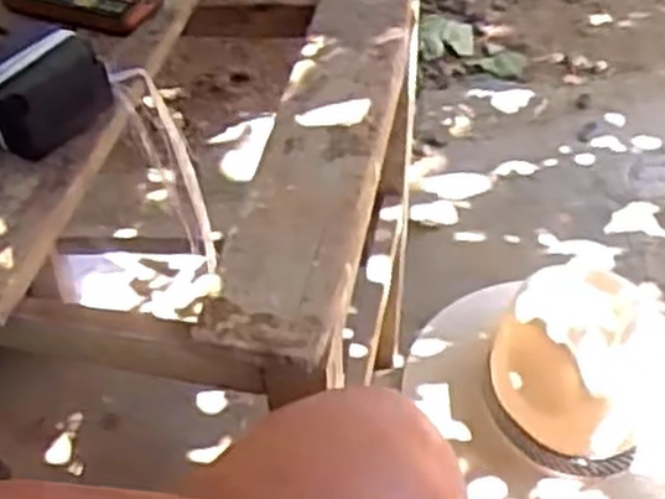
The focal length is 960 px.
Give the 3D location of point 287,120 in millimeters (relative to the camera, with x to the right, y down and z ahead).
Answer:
(-30, -86, 637)

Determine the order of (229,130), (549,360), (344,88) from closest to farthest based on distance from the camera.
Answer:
(344,88), (549,360), (229,130)

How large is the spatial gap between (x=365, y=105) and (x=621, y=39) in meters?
1.002

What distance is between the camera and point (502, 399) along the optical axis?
0.943 metres

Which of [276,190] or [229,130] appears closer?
[276,190]

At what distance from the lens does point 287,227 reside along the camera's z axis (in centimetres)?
56.6

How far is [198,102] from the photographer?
138.5 cm

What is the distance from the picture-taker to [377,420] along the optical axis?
448 millimetres

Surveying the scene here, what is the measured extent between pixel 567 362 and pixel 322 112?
0.368m

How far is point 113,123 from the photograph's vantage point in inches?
25.68

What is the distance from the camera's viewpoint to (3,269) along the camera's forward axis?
54.7 centimetres

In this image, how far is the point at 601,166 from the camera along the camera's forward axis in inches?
50.06

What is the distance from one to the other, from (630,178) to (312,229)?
31.49 inches

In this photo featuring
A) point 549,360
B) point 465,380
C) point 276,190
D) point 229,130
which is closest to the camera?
point 276,190

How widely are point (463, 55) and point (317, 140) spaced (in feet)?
3.024

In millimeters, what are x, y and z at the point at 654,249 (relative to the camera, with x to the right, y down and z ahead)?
(383, 0, 1167)

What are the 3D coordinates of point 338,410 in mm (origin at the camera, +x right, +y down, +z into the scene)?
(3, 75, 451)

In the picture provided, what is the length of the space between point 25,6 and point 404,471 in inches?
19.84

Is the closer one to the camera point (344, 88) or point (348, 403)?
point (348, 403)

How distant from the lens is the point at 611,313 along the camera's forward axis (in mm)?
921

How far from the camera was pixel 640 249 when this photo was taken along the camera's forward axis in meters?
1.166

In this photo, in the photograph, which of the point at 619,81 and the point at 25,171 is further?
the point at 619,81

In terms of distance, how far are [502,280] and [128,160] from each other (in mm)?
508
